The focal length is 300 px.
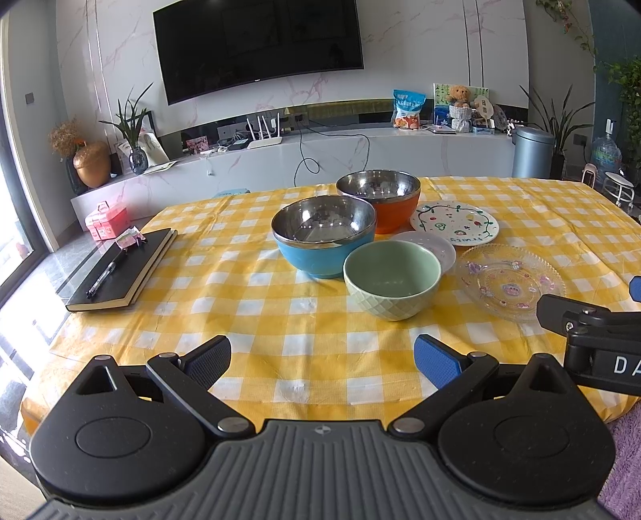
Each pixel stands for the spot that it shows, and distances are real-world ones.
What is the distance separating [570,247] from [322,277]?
0.420 meters

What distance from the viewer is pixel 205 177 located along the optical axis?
1691mm

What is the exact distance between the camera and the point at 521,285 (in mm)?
321

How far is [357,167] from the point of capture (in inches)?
64.97

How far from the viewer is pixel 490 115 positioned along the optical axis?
153.7 cm

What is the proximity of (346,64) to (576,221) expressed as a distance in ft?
5.003

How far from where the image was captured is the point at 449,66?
1.463 m

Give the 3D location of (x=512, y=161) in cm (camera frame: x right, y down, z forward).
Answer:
(122.6, -68.4, 155.0)

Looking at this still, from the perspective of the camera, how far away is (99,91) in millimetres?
1488

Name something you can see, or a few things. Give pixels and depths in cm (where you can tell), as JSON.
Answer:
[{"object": "green bowl", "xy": [393, 280], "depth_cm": 33.8}, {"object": "blue bowl", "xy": [325, 240]}, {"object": "table", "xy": [248, 320], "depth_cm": 33.5}]

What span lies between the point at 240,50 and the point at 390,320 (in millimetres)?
1814

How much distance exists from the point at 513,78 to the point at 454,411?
230.9 cm

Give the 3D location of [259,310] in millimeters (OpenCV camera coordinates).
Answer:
(-74, 51, 349)

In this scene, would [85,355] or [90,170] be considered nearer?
[85,355]

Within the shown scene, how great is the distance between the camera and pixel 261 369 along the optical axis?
278 millimetres

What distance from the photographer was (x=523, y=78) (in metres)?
1.413

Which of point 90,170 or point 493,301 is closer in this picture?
point 493,301

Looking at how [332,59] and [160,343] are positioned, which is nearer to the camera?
[160,343]
